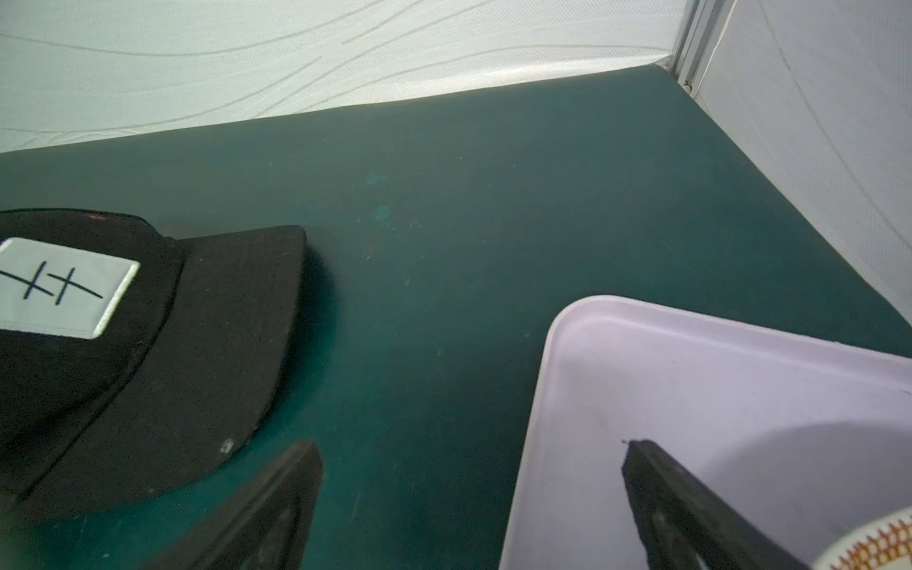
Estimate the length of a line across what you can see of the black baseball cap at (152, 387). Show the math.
True size ~ 14.6 cm
Opposite edges: (152, 227), (152, 496)
Size in pixels = 496 - 227 = 269 px
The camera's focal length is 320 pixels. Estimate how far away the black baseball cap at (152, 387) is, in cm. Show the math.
Depth = focal length * true size / size in pixels = 320 * 14.6 / 269 = 17.4 cm
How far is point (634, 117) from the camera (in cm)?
32.3
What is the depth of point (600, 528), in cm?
13.0
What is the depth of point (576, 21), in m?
0.345
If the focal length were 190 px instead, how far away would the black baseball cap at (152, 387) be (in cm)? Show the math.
Depth = focal length * true size / size in pixels = 190 * 14.6 / 269 = 10.3 cm
